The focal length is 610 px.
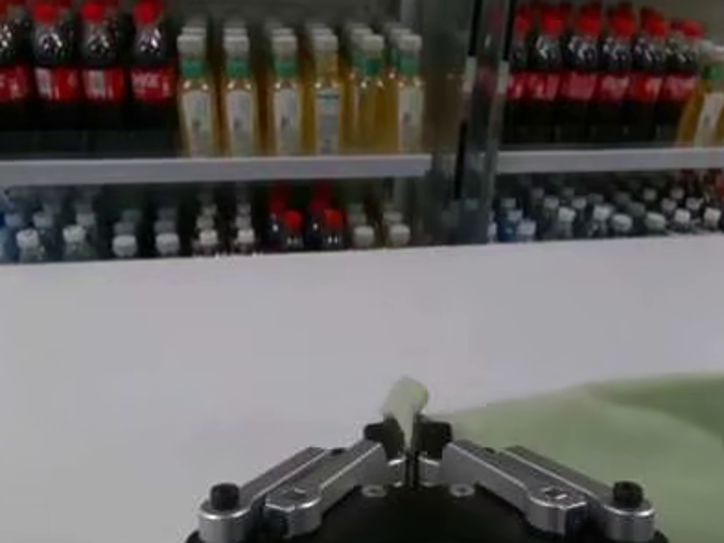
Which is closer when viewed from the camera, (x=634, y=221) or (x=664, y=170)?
(x=634, y=221)

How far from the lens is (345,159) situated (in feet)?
3.477

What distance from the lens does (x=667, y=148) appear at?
3.968 feet

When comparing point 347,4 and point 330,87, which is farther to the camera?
point 347,4

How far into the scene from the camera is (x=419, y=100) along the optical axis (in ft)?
3.514

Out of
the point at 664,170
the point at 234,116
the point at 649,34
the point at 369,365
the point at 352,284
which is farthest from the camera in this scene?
the point at 664,170

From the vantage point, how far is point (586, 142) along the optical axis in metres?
1.187

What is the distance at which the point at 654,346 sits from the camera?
0.455m

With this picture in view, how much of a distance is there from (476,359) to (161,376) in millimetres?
216

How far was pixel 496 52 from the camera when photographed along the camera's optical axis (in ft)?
3.071

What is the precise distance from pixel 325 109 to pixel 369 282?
0.598 metres

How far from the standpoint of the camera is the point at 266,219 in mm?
1182

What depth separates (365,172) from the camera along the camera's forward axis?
3.552 feet

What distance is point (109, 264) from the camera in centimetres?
52.8

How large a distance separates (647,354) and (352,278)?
0.786 ft

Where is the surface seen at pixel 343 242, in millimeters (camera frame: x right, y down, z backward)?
(-36, -56, -1173)

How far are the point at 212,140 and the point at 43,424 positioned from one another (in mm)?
737

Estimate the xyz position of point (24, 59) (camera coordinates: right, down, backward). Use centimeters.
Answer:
(-51.2, -32.1, -92.8)

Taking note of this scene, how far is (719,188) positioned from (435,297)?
1.186 meters

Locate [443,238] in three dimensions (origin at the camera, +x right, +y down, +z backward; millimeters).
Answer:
(148, -60, -1117)

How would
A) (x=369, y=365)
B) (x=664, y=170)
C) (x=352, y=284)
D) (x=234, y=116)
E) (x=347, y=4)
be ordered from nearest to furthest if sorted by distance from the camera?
(x=369, y=365) → (x=352, y=284) → (x=234, y=116) → (x=347, y=4) → (x=664, y=170)

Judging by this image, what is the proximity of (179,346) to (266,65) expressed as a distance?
72.3 cm

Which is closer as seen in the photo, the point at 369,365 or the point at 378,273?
the point at 369,365
